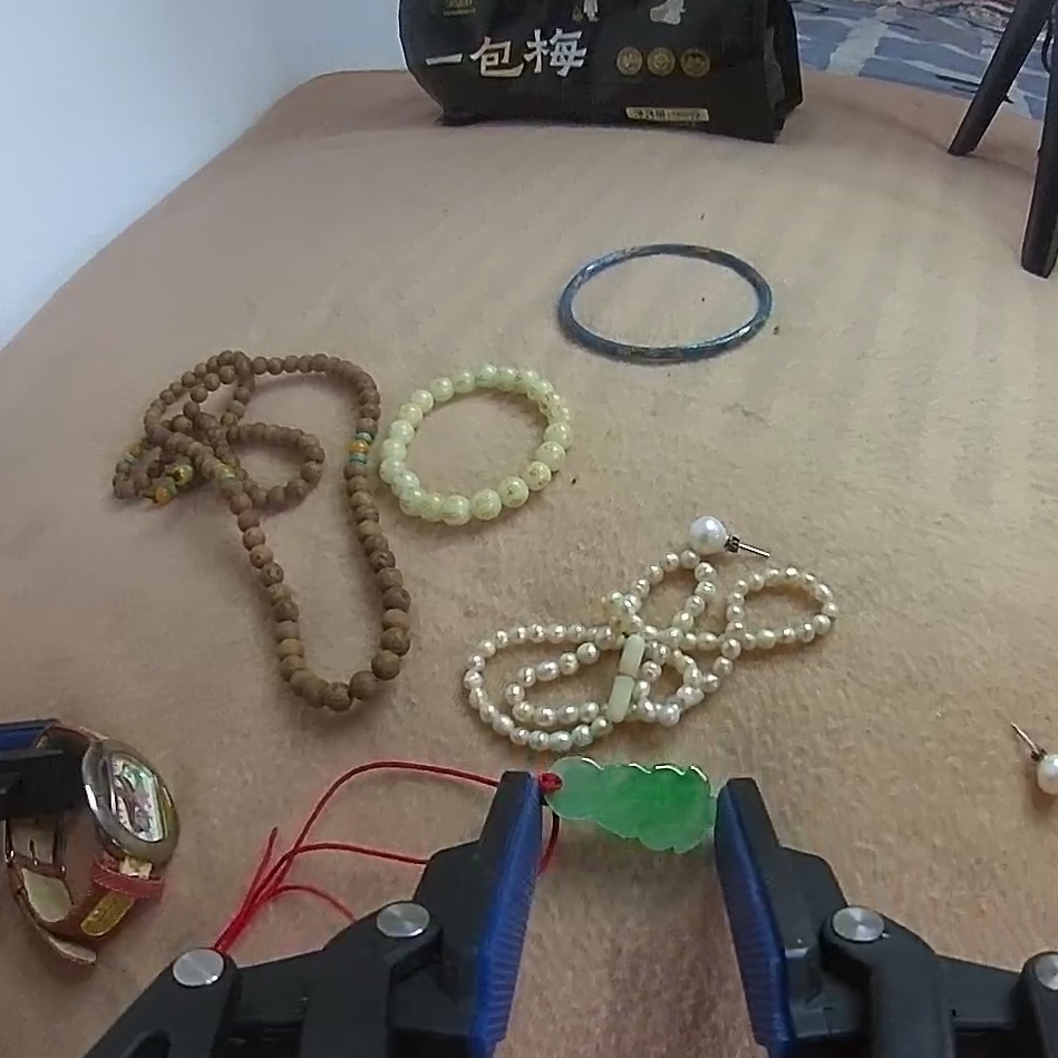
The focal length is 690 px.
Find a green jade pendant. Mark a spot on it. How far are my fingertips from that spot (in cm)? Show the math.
Where the fingertips would meet: pixel (623, 803), depth ~ 12.9 cm
Green jade pendant: pixel (637, 804), depth ~ 12.4 cm
Ahead = object depth - fingertip depth = 12.4 - 12.9 = -0.5 cm
Right of the fingertips ~ 0.3 cm
Down from the fingertips ~ -0.1 cm
Straight-line distance = sqrt(ahead**2 + right**2 + down**2) = sqrt((-0.5)**2 + 0.3**2 + (-0.1)**2) = 0.6 cm
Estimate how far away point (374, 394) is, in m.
0.199
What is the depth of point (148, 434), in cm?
20.5
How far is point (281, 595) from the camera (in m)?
0.164
